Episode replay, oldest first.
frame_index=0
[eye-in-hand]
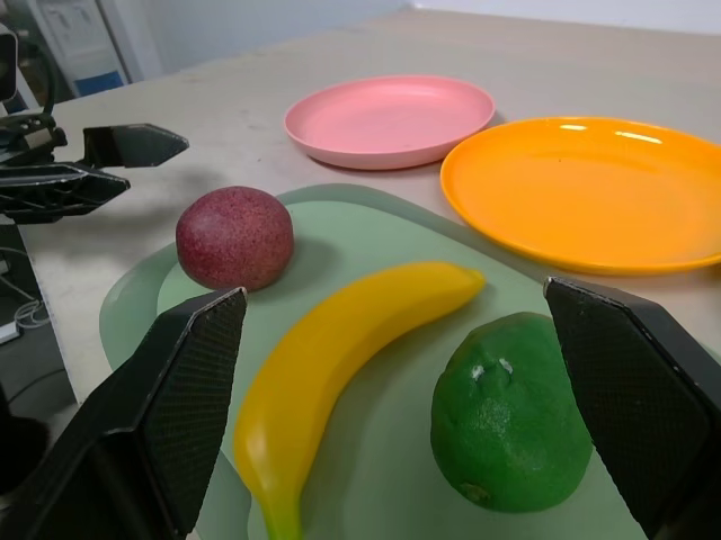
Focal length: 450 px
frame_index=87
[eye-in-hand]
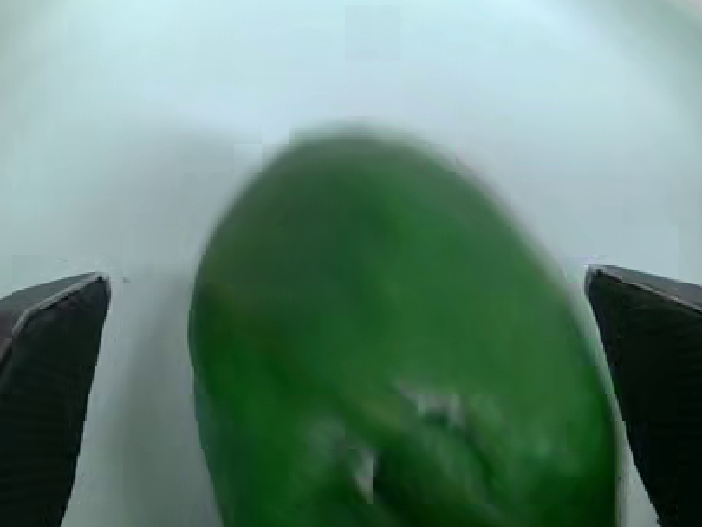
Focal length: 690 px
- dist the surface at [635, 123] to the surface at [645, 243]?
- 0.03m
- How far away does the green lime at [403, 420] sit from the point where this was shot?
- 0.07m
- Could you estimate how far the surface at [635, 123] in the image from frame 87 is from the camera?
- 0.16m
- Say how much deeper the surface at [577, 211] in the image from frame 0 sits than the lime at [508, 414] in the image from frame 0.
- 0.15m
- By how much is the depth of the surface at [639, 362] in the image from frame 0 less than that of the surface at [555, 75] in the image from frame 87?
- 0.09m
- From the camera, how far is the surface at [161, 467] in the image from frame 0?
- 0.06m
